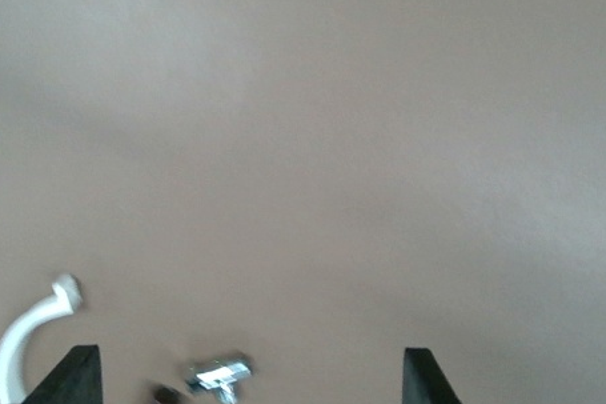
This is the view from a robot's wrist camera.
Q1. Would the metal fitting at 216,376 remain out ahead of the end effector after it moves 210 mm forward?
A1. yes

Q2. am i left of the metal fitting at 216,376
A2. no

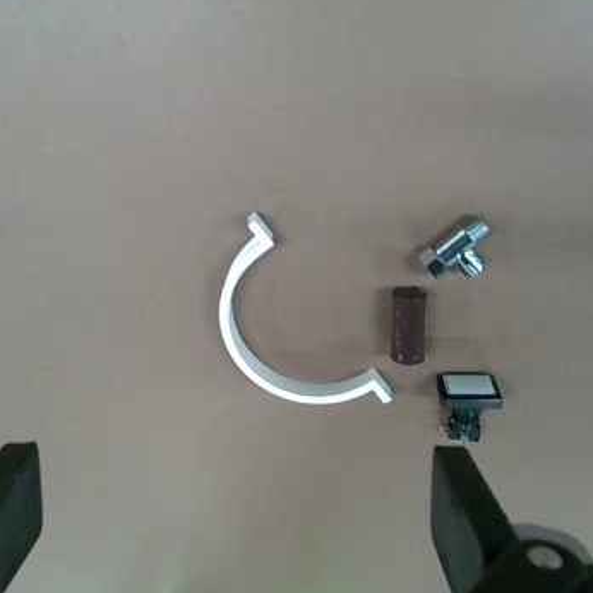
Q3. Would the metal fitting at 456,251 remain out ahead of the end effector after it moves 190 mm forward?
A3. yes

Q4. am i left of the metal fitting at 456,251
A4. yes

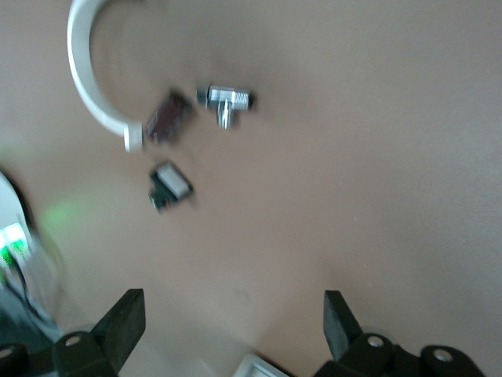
Q5. Would the metal fitting at 227,100 remain out ahead of the end effector after it moves 70 mm forward?
A5. yes

Q6. am i left of the metal fitting at 227,100
A6. no

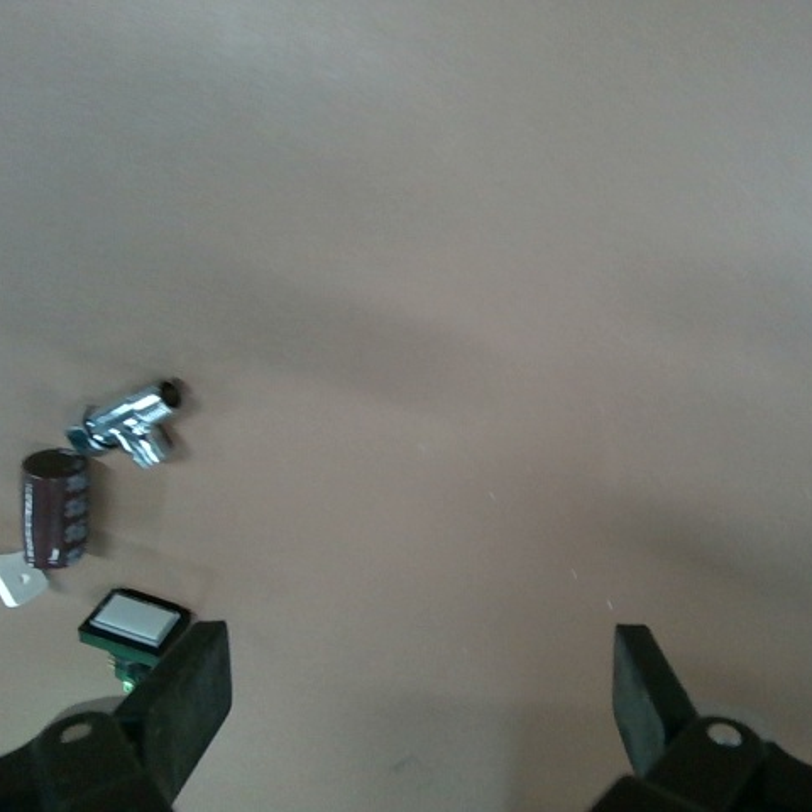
Q7. Would the metal fitting at 127,423 remain out ahead of the end effector after it moves 370 mm forward?
A7. no

Q8. am i left of the metal fitting at 127,423
A8. no

